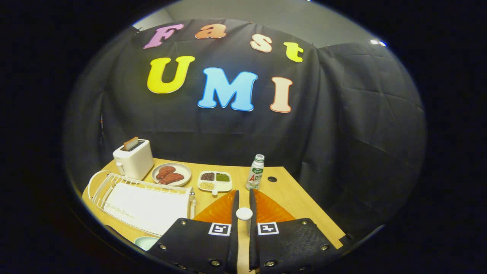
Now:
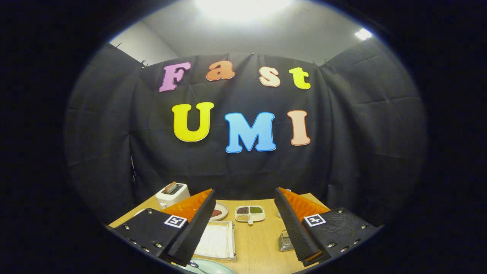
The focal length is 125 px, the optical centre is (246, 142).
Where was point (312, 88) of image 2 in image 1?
[304, 63]
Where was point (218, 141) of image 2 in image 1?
[191, 95]
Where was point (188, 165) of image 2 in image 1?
[155, 122]
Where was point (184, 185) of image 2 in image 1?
[145, 141]
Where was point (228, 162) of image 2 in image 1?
[199, 118]
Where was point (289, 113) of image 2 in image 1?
[273, 78]
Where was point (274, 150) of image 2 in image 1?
[251, 112]
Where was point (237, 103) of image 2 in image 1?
[221, 60]
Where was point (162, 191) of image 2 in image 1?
[121, 149]
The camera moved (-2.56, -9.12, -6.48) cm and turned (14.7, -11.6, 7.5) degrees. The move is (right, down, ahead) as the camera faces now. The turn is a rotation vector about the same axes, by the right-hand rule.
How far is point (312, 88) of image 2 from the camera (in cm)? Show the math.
Match in image 1: (304, 63)
Lens distortion: too large to triangulate
Depth by eye ≈ 91.3 cm
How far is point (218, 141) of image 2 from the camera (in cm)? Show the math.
Match in image 1: (191, 95)
Lens distortion: too large to triangulate
Depth by eye ≈ 82.0 cm
